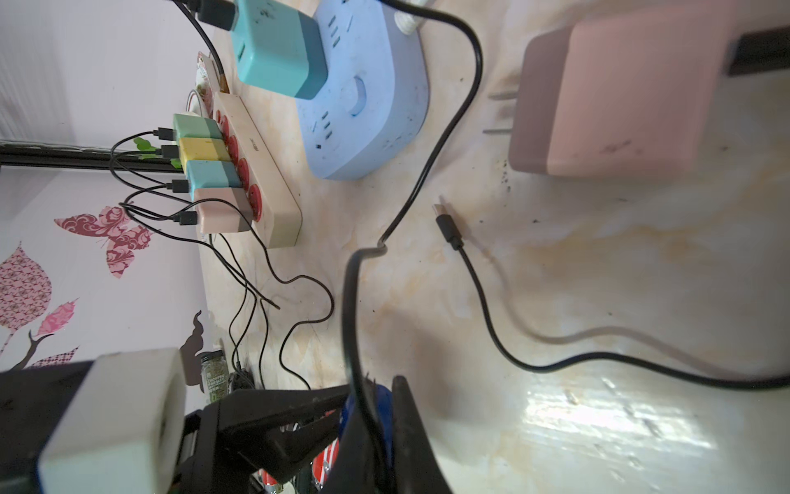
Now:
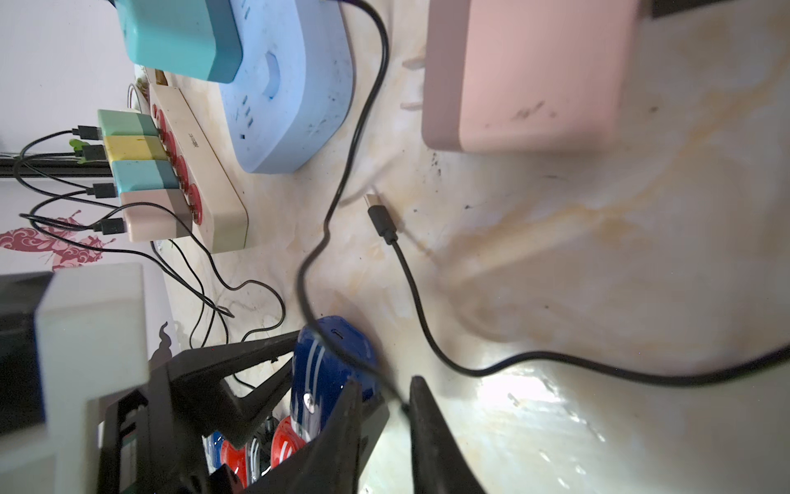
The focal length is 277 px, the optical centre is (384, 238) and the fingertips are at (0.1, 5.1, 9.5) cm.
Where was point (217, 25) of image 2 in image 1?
[310, 51]
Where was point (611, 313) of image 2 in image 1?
[675, 321]
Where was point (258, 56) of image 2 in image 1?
[345, 79]
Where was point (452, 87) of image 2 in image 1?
[544, 121]
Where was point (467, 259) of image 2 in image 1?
[532, 268]
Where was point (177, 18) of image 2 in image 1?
[284, 46]
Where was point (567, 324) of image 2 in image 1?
[629, 330]
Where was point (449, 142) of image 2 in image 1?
[535, 167]
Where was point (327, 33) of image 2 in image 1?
[411, 63]
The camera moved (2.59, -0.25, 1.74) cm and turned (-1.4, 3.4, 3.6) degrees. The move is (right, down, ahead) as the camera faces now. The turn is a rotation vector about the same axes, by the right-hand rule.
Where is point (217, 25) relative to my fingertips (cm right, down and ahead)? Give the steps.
Same point in image 1: (310, 51)
Lens distortion: small
Corrected for the turn = (310, 51) rotated by (1.4, -3.4, -3.6) degrees = (278, 43)
Disparity in x = 278 - 217 = 61 px
Pixels from centre = 278 - 384 = -106 px
Depth = (focal length * move right - pixels from centre * move ahead) / disparity = (277 * 2.59 - (-106) * 1.74) / 61 = (717.43 - (-184.44)) / 61 = 901.87 / 61 = 14.8 cm
Right of the camera ≈ -9.0 cm
Down from the camera ≈ -10.6 cm
From the fingertips = (right, down, depth) - fingertips = (-9.0, -10.6, 14.8) - (0.1, 5.1, 9.5) = (-9.1, -15.7, 5.3) cm
Between the fingers? no
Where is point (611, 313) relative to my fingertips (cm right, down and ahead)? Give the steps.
Same point in image 1: (675, 321)
Lens distortion: small
Corrected for the turn = (675, 321) rotated by (1.4, -3.4, -3.6) degrees = (645, 292)
Disparity in x = 645 - 611 = 34 px
Pixels from centre = 645 - 384 = 261 px
Depth = (focal length * move right - pixels from centre * move ahead) / disparity = (277 * 2.59 - 261 * 1.74) / 34 = (717.43 - 454.14) / 34 = 263.29 / 34 = 7.7 cm
Right of the camera = (x - centre x) * depth / focal length = (611 - 384) * 7.7 / 277 = 6.3 cm
Down from the camera = (y - centre y) * depth / focal length = (313 - 238) * 7.7 / 277 = 2.1 cm
From the fingertips = (right, down, depth) - fingertips = (6.3, 2.1, 7.7) - (0.1, 5.1, 9.5) = (6.2, -3.0, -1.8) cm
Between the fingers? no
